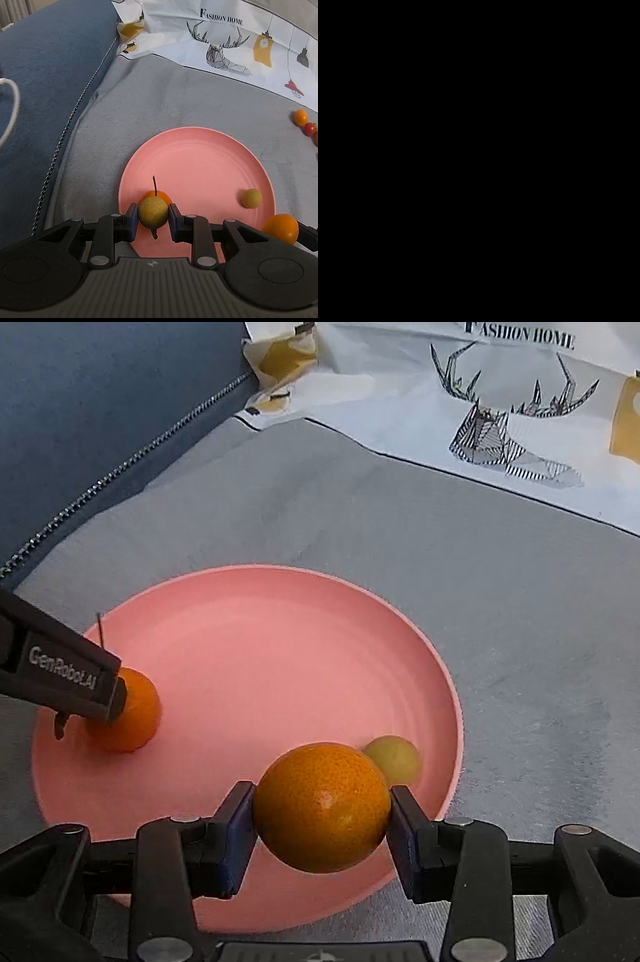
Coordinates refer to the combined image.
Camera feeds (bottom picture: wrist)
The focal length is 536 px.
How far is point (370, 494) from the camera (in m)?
0.393
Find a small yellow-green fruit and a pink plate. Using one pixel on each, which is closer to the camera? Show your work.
Small yellow-green fruit: at (398, 756), depth ≈ 22.6 cm
Pink plate: at (257, 629), depth ≈ 28.9 cm
Comparison: 22.6 < 28.9
Closer to the camera: small yellow-green fruit
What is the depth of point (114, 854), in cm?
8.8
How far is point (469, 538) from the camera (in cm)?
36.4
